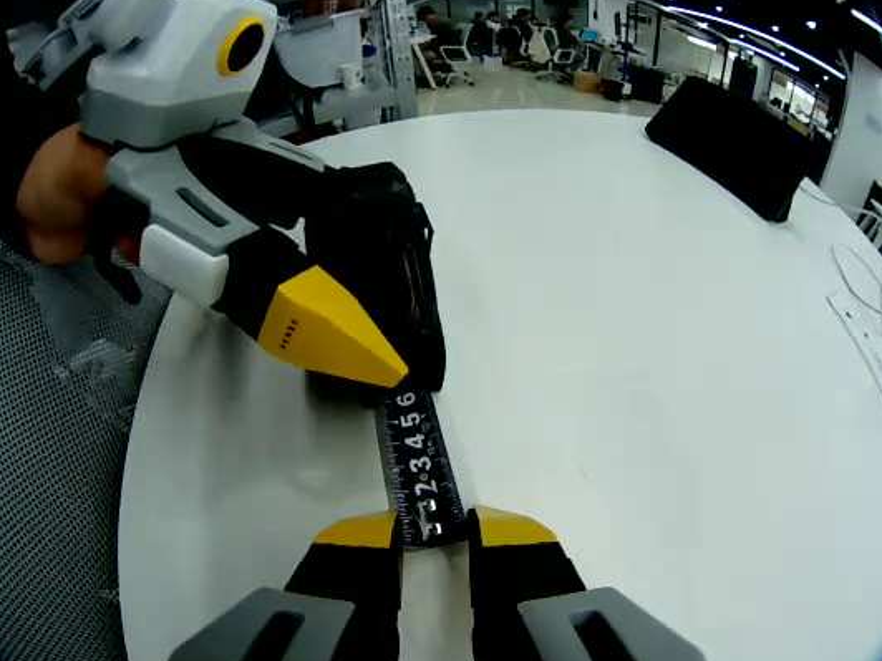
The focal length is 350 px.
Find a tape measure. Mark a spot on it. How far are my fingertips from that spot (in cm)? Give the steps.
Where the fingertips would meet: pixel (434, 507), depth ~ 12.5 cm
Tape measure: pixel (416, 464), depth ~ 12.4 cm
Ahead = object depth - fingertip depth = 12.4 - 12.5 = -0.1 cm
Right of the fingertips ~ -0.7 cm
Down from the fingertips ~ -1.8 cm
Distance = sqrt(ahead**2 + right**2 + down**2) = sqrt((-0.1)**2 + (-0.7)**2 + (-1.8)**2) = 1.9 cm
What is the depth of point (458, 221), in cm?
23.9
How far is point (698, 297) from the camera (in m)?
0.18
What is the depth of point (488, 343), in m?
0.17
